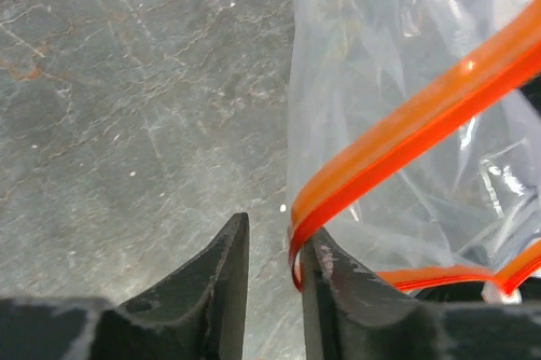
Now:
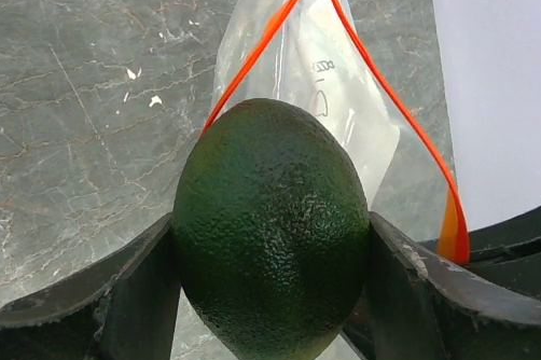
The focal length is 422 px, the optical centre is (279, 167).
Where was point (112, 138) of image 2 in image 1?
[147, 16]
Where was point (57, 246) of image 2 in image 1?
[114, 114]
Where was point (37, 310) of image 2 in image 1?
on the gripper
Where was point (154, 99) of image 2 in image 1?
out of view
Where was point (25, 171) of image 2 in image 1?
[75, 47]
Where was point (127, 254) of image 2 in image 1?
on the gripper
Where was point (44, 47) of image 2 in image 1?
out of view
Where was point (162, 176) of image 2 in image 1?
[198, 52]
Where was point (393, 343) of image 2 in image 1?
on the gripper
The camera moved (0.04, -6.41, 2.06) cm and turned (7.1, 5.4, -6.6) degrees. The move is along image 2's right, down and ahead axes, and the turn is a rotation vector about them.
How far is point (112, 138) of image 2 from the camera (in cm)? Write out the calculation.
Same point in image 1: (147, 16)
Lens distortion: small
With the camera's turn undone = (147, 16) rotated by (-7.1, -5.4, 6.6) degrees = (123, 53)
Parallax in y = 53 - 138 = -85 px
Pixels from centre = 53 - 167 = -114 px
Depth = (focal length * move down - pixels from centre * move ahead) / parallax = (422 * (-6.41) - (-114) * 2.06) / (-85) = (-2705.02 - (-234.84)) / (-85) = -2470.18 / (-85) = 29.1 cm
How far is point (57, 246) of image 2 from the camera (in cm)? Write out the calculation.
Same point in image 1: (114, 114)
Lens distortion: small
With the camera's turn undone = (114, 114) rotated by (-7.1, -5.4, 6.6) degrees = (73, 144)
Parallax in y = 144 - 246 = -102 px
Pixels from centre = 144 - 167 = -23 px
Depth = (focal length * move down - pixels from centre * move ahead) / parallax = (422 * (-6.41) - (-23) * 2.06) / (-102) = (-2705.02 - (-47.38)) / (-102) = -2657.64 / (-102) = 26.1 cm
